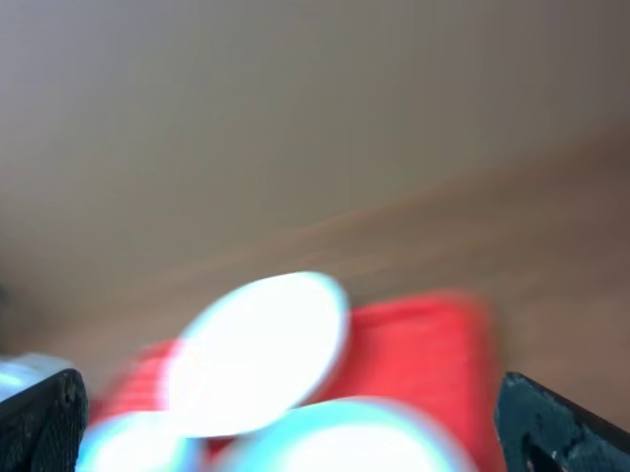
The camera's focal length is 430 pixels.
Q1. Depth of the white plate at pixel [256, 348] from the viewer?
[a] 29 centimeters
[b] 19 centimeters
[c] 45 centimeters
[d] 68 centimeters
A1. [c] 45 centimeters

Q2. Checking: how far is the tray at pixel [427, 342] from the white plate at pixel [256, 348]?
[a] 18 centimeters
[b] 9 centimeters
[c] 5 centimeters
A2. [a] 18 centimeters

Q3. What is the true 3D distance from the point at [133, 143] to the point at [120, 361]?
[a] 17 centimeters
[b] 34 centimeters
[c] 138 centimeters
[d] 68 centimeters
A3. [b] 34 centimeters

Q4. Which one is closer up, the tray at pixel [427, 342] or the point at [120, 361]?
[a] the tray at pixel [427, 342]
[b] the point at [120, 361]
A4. [a] the tray at pixel [427, 342]

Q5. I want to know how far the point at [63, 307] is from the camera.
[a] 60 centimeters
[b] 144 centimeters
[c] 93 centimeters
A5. [c] 93 centimeters

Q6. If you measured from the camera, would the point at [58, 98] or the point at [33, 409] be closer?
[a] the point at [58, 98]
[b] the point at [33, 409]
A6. [b] the point at [33, 409]

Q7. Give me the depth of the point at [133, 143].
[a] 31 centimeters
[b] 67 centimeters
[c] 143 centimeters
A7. [b] 67 centimeters

